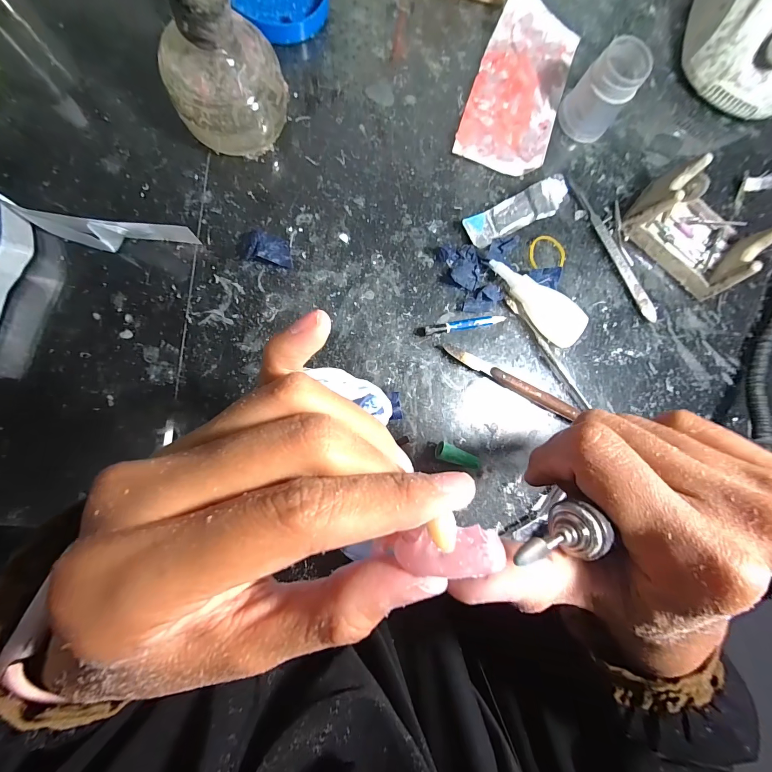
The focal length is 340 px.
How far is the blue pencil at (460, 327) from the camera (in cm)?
26.2
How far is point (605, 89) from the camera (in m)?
0.248
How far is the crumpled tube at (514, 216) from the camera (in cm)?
27.1
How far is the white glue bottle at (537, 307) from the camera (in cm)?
26.7
